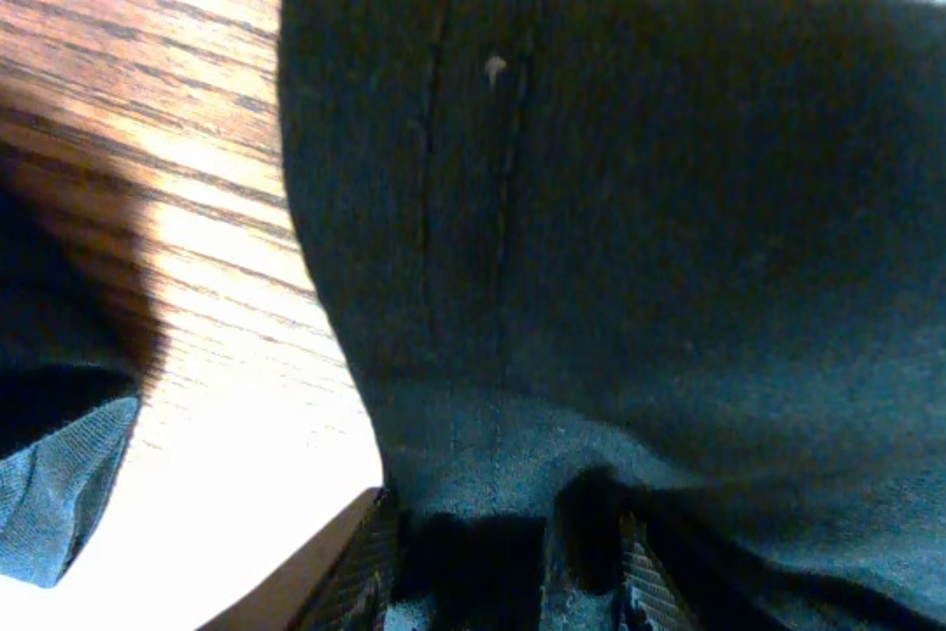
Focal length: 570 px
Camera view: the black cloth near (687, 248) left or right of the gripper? right
